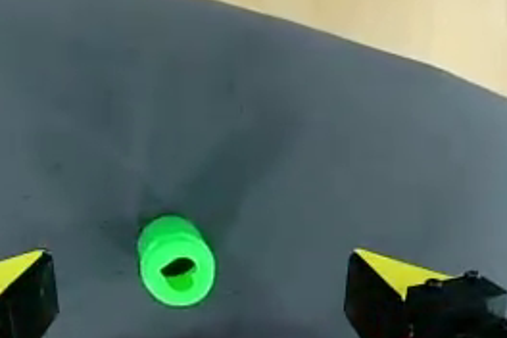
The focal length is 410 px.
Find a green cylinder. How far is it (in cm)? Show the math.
Location: (175, 254)
Edge pixels: (139, 261), (214, 261)
Apparent size = 214 - 139 = 75 px
True size: about 2.4 cm
Distance from the camera = focal length * true size / apparent size = 410 * 2.4 / 75 = 13.1 cm
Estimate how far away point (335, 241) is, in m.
0.185
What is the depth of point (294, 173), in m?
0.187
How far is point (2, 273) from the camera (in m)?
0.082
